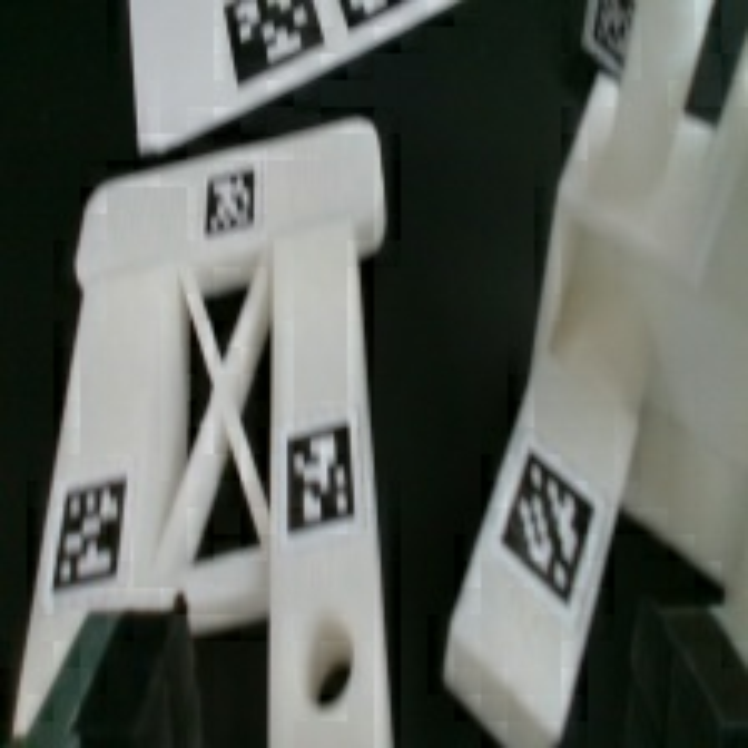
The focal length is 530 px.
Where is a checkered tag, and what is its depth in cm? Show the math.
Position in the image: (91, 515)
Edge pixels: (62, 531), (118, 537)
Apparent span = sqrt((118 - 62)^2 + (537 - 531)^2) = 56 px
Actual span ≈ 1.8 cm
Distance from the camera = focal length * actual span / apparent span = 530 * 1.8 / 56 = 17.0 cm
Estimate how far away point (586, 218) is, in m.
0.134
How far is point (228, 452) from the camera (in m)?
0.189
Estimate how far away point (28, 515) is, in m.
0.202
